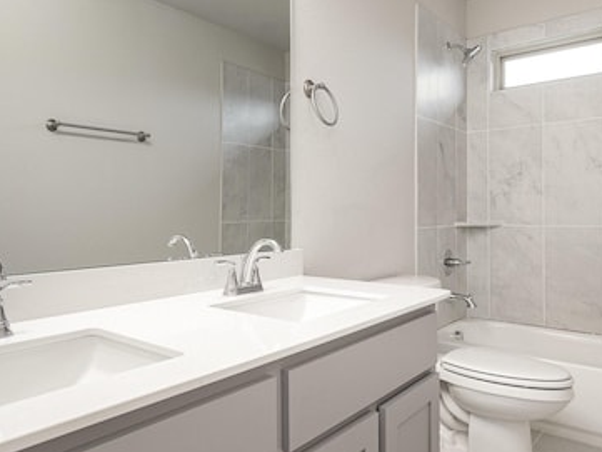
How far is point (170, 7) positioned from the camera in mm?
1425

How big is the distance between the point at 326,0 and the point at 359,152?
66 cm

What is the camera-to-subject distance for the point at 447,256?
3.13m

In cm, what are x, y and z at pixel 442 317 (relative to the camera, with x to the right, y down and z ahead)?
(81, 54, 303)

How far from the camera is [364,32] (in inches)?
90.7

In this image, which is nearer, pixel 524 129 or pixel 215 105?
pixel 215 105

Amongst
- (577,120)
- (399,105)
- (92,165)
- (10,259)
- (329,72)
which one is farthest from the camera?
(577,120)

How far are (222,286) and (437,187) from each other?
1836 millimetres

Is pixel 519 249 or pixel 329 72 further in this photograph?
pixel 519 249

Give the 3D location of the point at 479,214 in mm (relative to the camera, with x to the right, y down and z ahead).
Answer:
(1147, -81, 3414)

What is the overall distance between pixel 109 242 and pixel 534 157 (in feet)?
9.17

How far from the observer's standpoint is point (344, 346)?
114 centimetres

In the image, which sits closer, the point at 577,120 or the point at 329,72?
the point at 329,72

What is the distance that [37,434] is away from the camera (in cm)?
52

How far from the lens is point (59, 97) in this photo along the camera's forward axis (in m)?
1.12

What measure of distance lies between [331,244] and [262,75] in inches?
29.6

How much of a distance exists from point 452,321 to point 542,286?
57 centimetres

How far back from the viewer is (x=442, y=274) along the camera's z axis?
10.1 feet

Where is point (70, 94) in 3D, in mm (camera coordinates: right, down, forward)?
(-573, -328, 1146)

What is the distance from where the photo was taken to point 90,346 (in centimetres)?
97

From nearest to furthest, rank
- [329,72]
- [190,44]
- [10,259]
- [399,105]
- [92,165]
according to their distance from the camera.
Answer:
[10,259] < [92,165] < [190,44] < [329,72] < [399,105]

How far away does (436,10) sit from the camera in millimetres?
3001

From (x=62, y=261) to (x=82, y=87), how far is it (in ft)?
1.44
